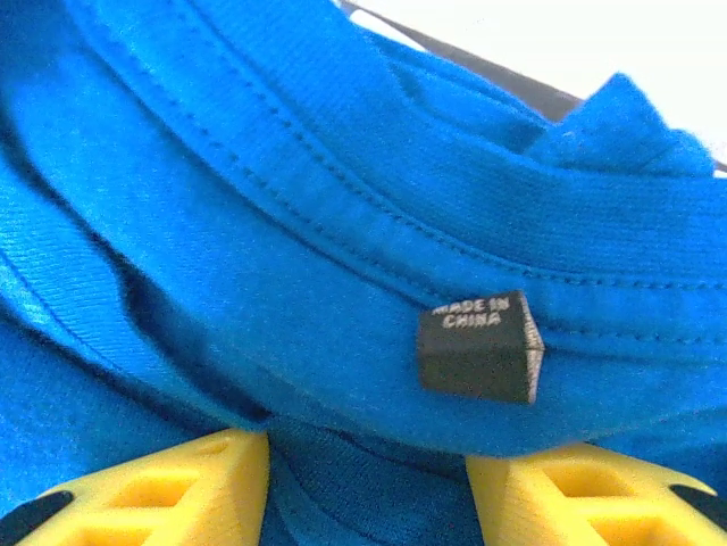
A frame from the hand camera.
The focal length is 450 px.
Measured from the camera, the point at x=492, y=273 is 2.7 in away.
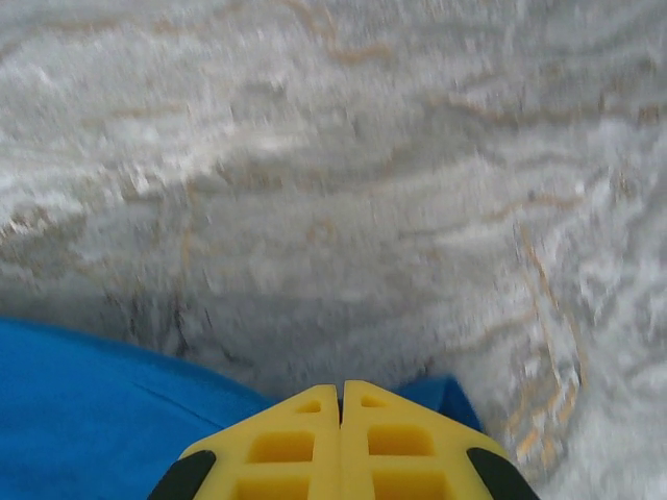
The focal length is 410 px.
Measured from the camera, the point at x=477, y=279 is 7.6 in away.
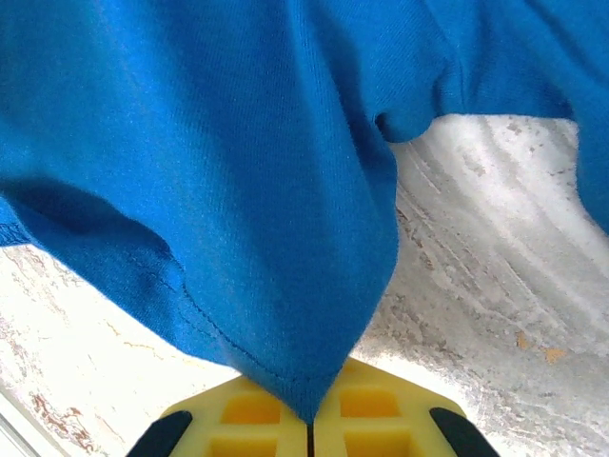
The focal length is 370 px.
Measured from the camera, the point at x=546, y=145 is 3.4 in away.
